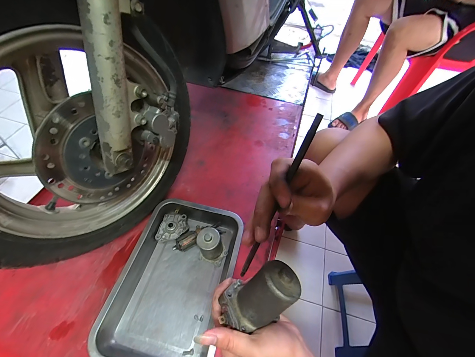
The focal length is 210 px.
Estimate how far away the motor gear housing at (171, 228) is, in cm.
50.8
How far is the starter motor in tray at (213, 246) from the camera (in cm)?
46.5
